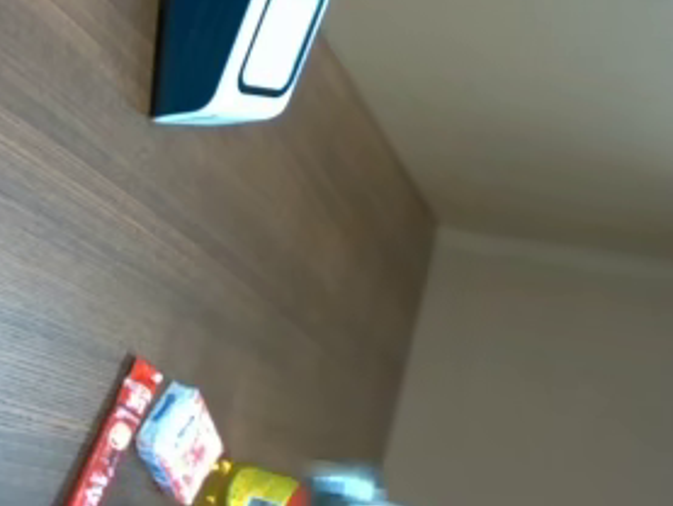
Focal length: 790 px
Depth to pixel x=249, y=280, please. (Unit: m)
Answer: 0.661
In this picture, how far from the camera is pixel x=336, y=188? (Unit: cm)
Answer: 79.6
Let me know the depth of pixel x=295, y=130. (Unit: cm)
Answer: 69.8
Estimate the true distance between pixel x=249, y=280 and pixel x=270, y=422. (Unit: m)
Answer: 0.154
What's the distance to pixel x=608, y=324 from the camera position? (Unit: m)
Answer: 1.039
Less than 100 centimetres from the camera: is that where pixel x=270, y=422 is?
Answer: Yes
